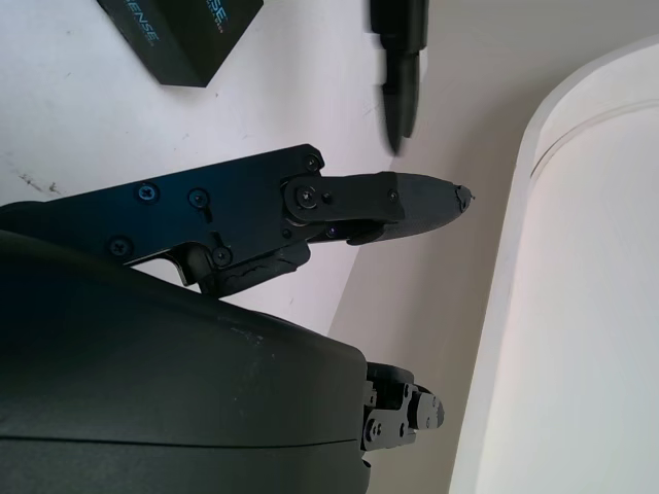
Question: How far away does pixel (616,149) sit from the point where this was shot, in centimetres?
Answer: 86.7 centimetres

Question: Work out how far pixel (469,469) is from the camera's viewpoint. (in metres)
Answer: 0.532 metres

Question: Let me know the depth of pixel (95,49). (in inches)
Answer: 9.3 inches

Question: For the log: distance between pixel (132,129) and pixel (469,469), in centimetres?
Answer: 55.3 centimetres

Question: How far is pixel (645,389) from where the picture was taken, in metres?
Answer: 0.638 metres

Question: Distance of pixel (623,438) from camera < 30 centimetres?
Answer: no

